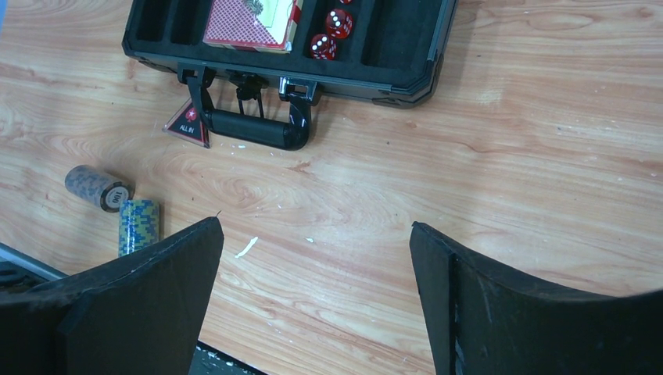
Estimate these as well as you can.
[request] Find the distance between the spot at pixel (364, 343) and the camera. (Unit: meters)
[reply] 0.293 m
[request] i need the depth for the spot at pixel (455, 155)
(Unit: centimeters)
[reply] 28.1 cm
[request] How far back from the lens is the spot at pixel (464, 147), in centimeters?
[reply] 27.9 cm
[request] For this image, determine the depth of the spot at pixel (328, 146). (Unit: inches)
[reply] 12.7 in
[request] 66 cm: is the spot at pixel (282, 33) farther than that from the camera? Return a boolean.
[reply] false
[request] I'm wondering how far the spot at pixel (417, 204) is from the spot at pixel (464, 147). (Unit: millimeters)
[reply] 61 mm
